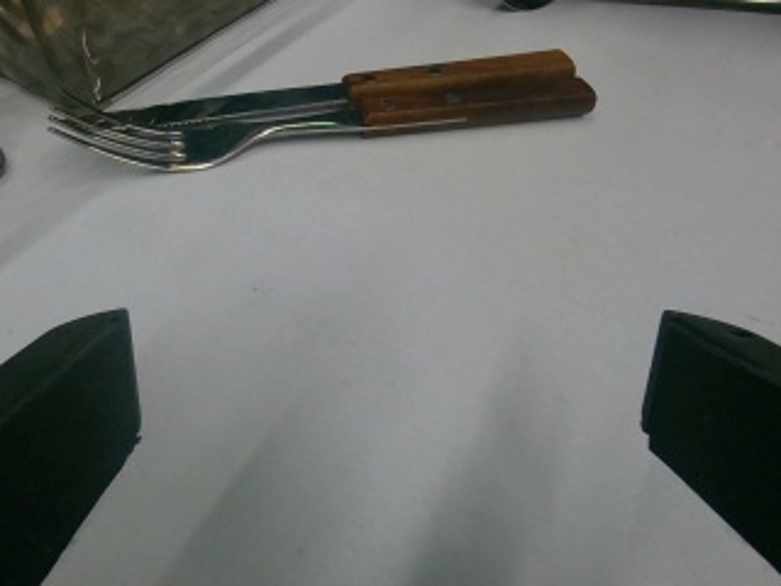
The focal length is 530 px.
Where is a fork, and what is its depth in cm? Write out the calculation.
Pixel: (196, 147)
Edges: (77, 142), (584, 113)
Size in pixels = √((584 - 77)² + (142 - 113)²) = 508 px
Real size ≈ 19.2 cm
Depth = focal length · real size / size in pixels = 530 · 19.2 / 508 = 20.0 cm
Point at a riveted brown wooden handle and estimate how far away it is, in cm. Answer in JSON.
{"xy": [525, 67], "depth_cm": 21.6}
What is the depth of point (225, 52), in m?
0.23
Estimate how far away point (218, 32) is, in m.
0.24
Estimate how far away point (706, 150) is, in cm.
21.4
